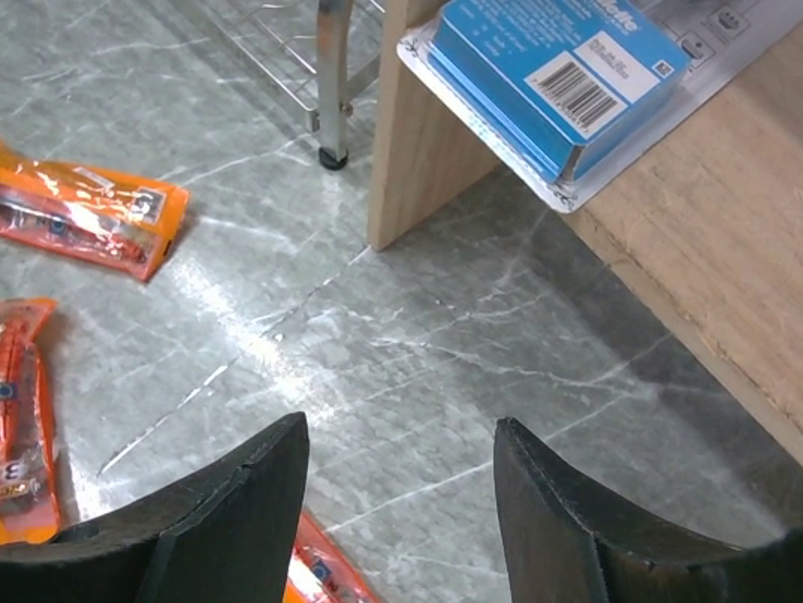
Question: Ranked by vertical place in the image, with rank 1 nearest the top edge, which of the orange razor packet at pixel (109, 217) or the blue blister card at pixel (564, 75) has the higher-numbered rank? Return JSON.
Answer: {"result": "the orange razor packet"}

Question: To widen the gap between the blue blister card at pixel (564, 75) and the orange razor packet at pixel (109, 217), which way in the picture should the blue blister card at pixel (564, 75) be slid, right or left? Return JSON.
Answer: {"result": "right"}

Question: Rotate the picture 90 degrees clockwise. Does the orange razor packet at pixel (109, 217) end up below or above the blue blister card at pixel (564, 75)? Return JSON.
Answer: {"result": "above"}

